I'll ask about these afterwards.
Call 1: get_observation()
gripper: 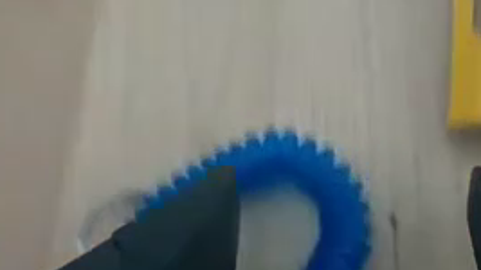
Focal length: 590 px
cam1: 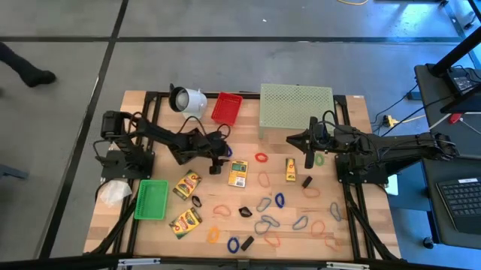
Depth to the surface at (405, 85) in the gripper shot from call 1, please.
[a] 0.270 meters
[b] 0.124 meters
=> b
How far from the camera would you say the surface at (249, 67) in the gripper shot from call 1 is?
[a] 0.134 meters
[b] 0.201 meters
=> a
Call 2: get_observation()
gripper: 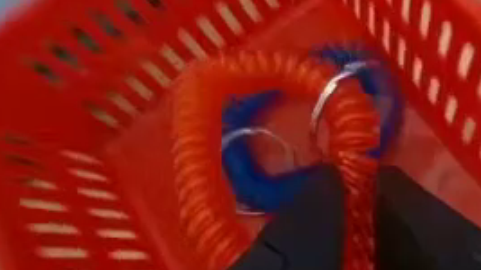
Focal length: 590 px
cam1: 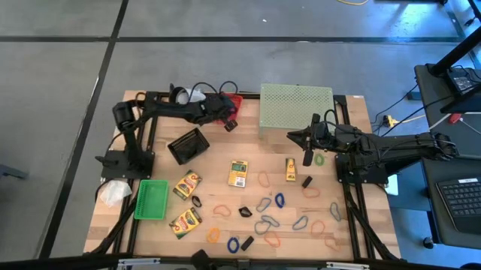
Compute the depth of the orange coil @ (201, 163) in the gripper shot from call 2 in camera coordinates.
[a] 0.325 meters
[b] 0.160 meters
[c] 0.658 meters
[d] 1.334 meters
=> b
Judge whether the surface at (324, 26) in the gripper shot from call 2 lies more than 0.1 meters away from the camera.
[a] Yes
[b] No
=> a
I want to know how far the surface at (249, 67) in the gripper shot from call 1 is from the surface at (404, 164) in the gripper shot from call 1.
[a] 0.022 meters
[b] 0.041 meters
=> b
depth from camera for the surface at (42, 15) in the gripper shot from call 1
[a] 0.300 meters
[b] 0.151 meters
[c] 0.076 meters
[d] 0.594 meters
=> b
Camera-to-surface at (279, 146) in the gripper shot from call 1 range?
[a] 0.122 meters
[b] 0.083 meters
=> a
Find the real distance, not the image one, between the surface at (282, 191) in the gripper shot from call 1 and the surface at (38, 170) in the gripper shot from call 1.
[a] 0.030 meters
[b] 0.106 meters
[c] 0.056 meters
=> c
